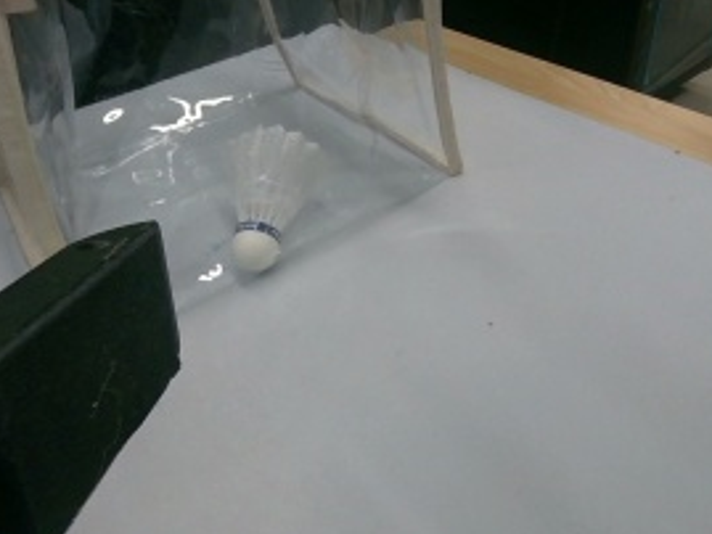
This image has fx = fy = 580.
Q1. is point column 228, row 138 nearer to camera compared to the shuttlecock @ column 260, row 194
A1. nope

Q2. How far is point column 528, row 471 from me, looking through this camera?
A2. Roughly 22.3 cm.

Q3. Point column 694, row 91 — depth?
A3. The depth is 185.6 cm.

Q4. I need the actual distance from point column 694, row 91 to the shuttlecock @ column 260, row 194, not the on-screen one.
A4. About 202.6 cm, straight-line.

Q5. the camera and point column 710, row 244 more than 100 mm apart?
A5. yep

